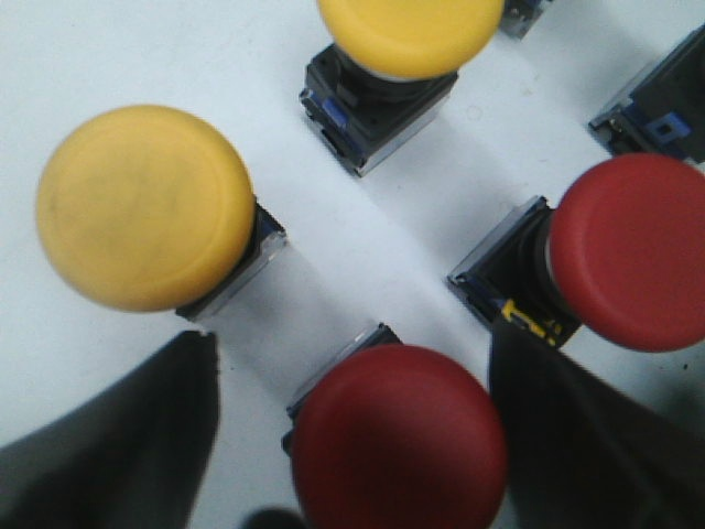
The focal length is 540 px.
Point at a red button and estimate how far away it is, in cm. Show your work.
Location: (399, 439)
Edges: (293, 427), (500, 427)
Span in pixels = 500 − 293 = 207 px
Actual span ≈ 3.7 cm
Depth = focal length × actual span ÷ span in pixels = 540 × 3.7 ÷ 207 = 9.7 cm
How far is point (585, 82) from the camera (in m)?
0.188
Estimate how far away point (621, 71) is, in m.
0.190
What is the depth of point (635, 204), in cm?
10.3
